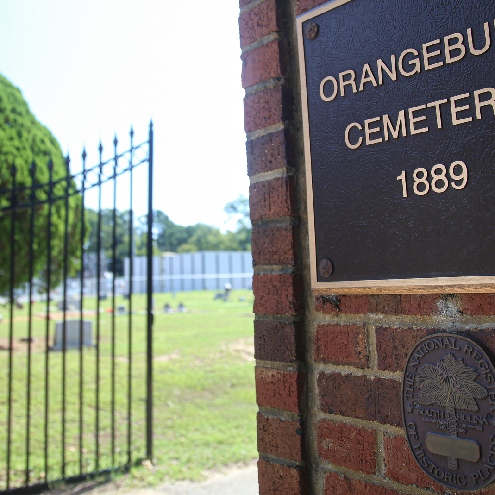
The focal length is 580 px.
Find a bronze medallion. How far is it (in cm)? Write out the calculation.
Location: (454, 410)
Endpoints: (439, 333), (470, 488)
Size in the image = sqrt((470 - 439)^2 + (488 - 333)^2) = 158 px
Physical size ≈ 17.1 cm
Depth = focal length * physical size / size in the image = 580 * 17.1 / 158 = 62.8 cm
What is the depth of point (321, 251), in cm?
74.0
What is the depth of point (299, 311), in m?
0.756
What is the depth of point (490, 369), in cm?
60.4
